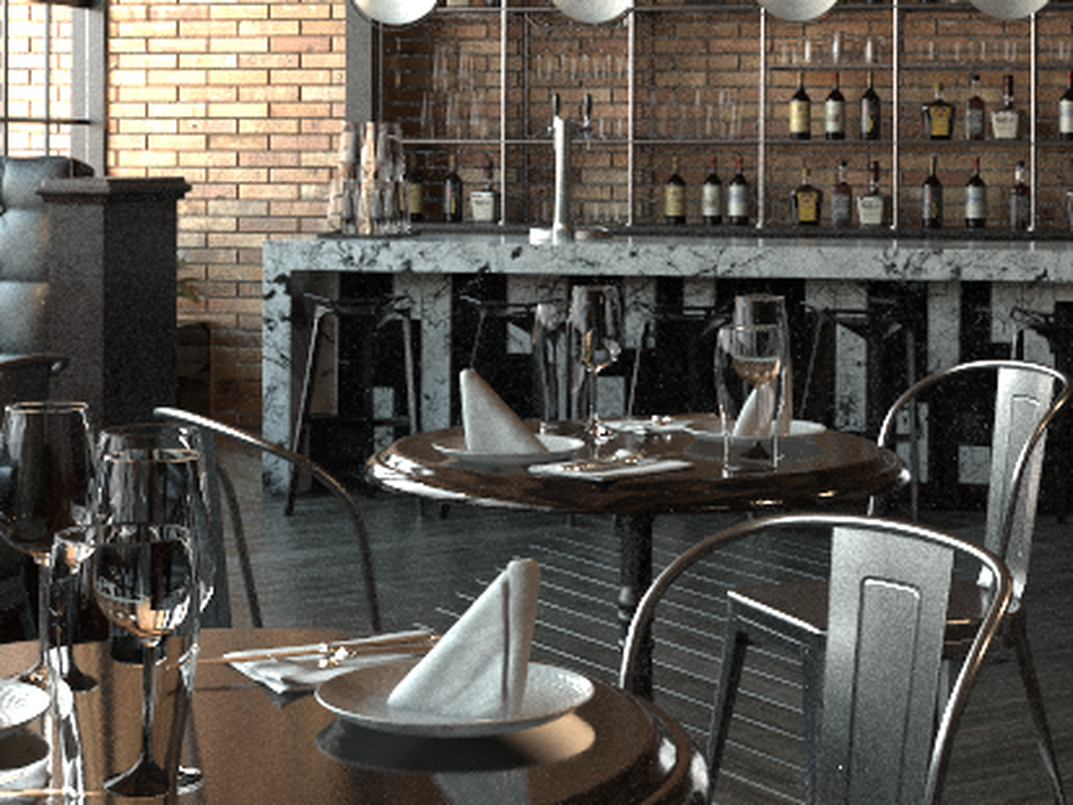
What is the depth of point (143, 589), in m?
1.68
